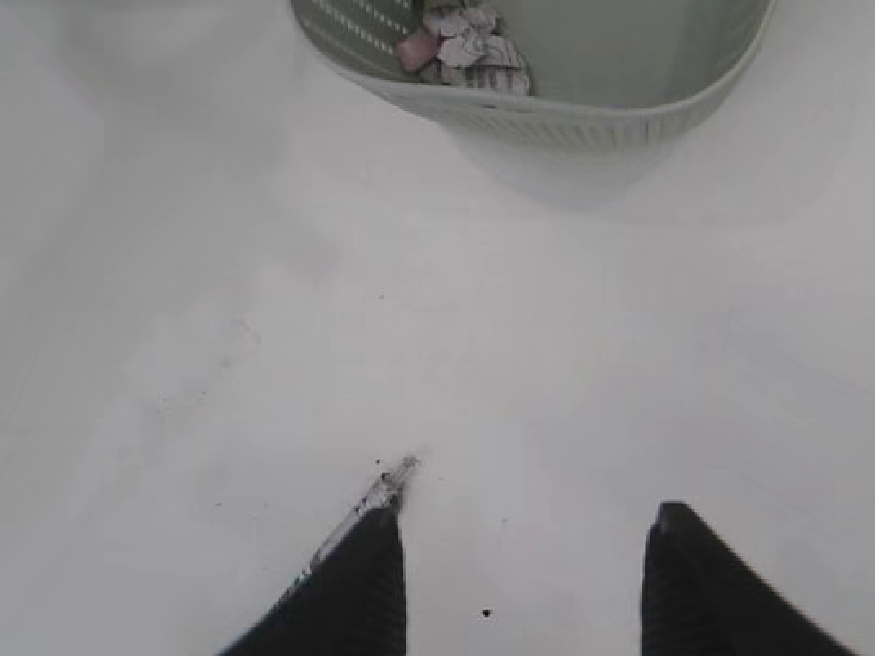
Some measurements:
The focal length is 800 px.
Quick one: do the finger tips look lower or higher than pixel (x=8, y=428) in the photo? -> Lower.
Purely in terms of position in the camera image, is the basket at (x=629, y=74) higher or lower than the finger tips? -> Higher.
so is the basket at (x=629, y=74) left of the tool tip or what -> No.
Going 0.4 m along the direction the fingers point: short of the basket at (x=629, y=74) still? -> No.
